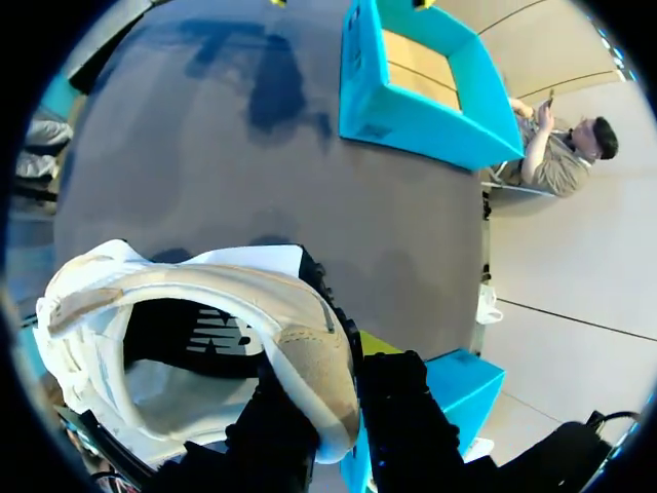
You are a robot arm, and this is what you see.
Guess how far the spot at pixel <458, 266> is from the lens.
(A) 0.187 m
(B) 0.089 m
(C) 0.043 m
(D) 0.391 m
D
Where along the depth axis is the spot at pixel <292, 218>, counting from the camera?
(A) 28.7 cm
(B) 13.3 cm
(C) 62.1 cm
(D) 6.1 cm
A
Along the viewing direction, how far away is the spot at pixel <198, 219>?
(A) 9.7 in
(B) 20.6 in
A
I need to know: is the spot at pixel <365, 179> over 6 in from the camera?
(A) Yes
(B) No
A
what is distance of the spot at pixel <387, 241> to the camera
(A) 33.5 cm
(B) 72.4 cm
A
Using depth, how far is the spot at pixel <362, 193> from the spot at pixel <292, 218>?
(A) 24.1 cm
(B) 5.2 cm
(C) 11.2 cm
C
